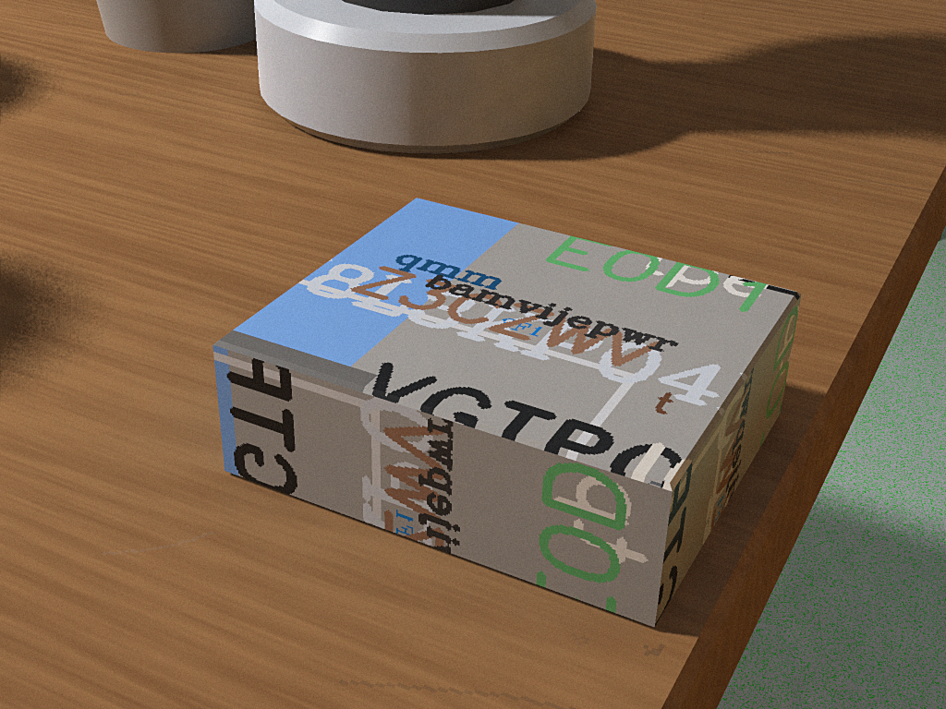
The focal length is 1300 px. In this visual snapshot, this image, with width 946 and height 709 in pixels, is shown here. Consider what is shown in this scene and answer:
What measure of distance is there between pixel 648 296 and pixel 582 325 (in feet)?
0.06

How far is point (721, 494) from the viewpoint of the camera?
227 mm

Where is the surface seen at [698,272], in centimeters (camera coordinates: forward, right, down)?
(25.1, 4.4, -1.6)

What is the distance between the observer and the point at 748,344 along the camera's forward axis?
0.23m

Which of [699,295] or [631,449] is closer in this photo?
[631,449]

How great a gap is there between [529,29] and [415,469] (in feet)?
0.61

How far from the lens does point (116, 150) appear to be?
0.37 meters

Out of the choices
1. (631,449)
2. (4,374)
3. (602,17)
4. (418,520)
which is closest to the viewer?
(631,449)

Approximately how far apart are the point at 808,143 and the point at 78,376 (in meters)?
0.23

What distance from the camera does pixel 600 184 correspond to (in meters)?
0.36

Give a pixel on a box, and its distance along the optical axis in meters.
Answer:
[513,398], 0.211 meters

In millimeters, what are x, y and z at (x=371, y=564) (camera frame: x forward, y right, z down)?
(219, -17, 36)

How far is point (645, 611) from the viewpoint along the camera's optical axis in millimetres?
206

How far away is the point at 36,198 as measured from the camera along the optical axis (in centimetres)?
33.9

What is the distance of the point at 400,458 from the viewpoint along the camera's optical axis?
21.6cm

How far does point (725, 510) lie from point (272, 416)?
0.08 m

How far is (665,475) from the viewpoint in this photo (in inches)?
7.64

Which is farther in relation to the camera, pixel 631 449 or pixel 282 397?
pixel 282 397
